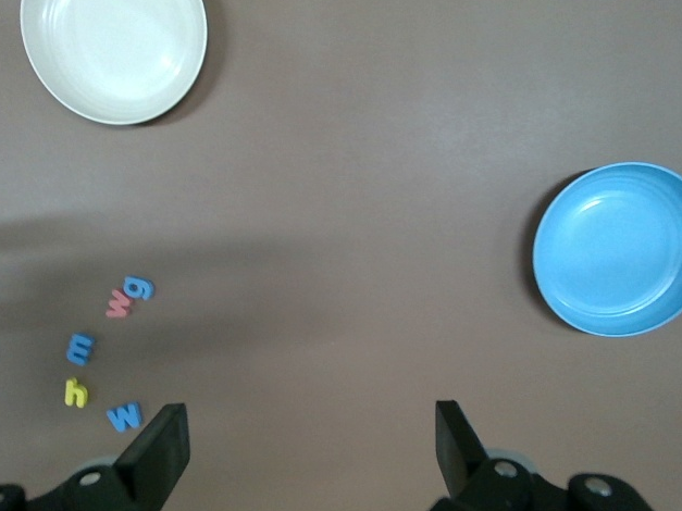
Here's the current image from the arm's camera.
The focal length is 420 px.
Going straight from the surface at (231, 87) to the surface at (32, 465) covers 55 centimeters.
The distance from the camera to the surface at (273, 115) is 48 centimeters.
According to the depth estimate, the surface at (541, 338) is 51 centimeters from the camera.
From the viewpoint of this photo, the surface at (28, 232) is 50 centimeters away.
